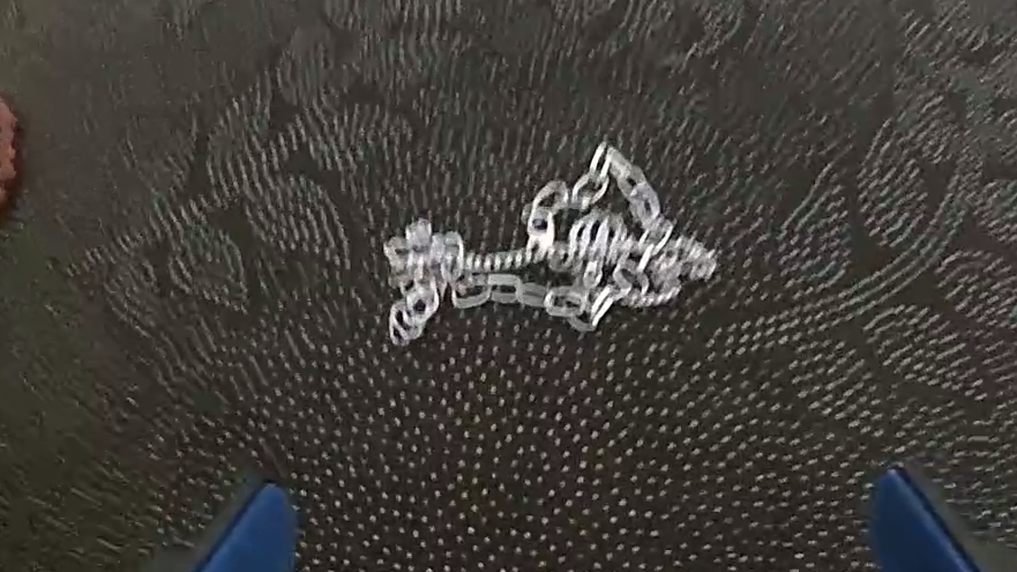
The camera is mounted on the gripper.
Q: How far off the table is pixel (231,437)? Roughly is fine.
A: It's 0 millimetres up.
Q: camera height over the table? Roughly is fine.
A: It's 136 millimetres up.
